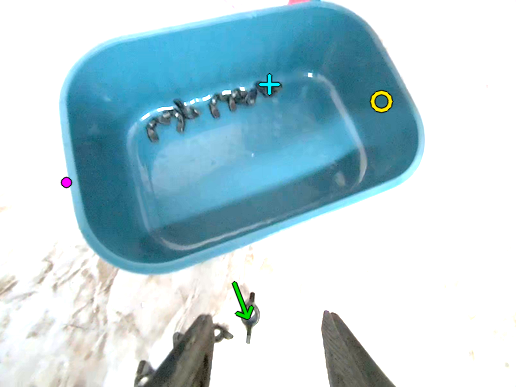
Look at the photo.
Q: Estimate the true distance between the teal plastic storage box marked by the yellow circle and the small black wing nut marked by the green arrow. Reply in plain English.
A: It's about 20.2 centimeters.
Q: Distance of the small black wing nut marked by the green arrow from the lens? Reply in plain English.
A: 17.5 centimeters, roughly.
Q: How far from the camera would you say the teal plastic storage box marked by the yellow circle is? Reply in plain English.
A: About 18.1 centimeters.
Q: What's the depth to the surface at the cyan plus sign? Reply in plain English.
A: 23.2 centimeters or so.
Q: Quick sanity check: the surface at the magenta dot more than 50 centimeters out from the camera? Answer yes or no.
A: no
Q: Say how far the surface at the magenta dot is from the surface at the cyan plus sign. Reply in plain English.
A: 20.7 centimeters
